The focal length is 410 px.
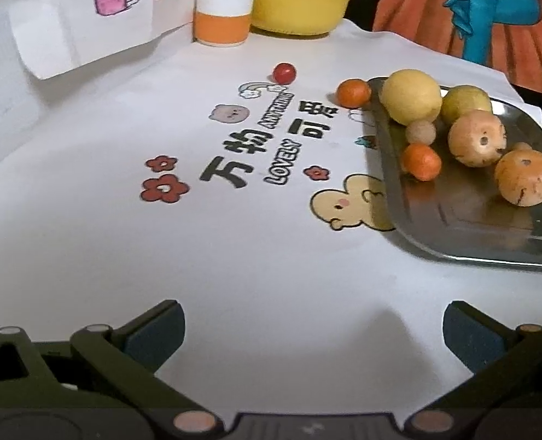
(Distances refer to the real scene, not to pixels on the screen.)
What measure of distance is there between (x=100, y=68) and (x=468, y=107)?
1.119 ft

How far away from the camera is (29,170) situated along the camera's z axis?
0.804ft

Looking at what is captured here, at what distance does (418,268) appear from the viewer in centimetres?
21.2

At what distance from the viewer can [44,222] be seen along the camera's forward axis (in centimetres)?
21.0

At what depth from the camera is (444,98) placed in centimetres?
34.2

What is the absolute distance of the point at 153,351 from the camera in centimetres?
12.0

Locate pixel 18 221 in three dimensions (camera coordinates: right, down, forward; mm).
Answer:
(-149, 2, 206)

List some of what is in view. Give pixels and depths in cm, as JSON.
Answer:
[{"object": "red cherry tomato", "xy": [284, 73], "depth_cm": 40.2}, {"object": "yellow lemon", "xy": [410, 96], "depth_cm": 33.1}, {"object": "white-and-orange cup", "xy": [224, 13], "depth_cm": 47.2}, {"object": "yellow bowl", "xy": [305, 2], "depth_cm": 51.2}, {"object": "greenish fruit", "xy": [466, 104], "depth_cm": 31.9}, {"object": "small beige ball", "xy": [421, 132], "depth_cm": 31.5}]

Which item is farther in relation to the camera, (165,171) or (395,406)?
(165,171)

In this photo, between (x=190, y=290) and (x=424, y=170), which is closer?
(x=190, y=290)

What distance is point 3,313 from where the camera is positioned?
0.159 metres

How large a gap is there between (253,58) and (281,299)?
1.235 ft

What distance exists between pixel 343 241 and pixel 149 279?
10.7 cm

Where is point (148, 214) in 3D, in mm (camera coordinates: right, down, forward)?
(-71, -3, 227)

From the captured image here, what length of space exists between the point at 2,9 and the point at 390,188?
0.967 ft

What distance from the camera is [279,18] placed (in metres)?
0.538

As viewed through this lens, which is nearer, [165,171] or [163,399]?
[163,399]

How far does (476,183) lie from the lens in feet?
0.952
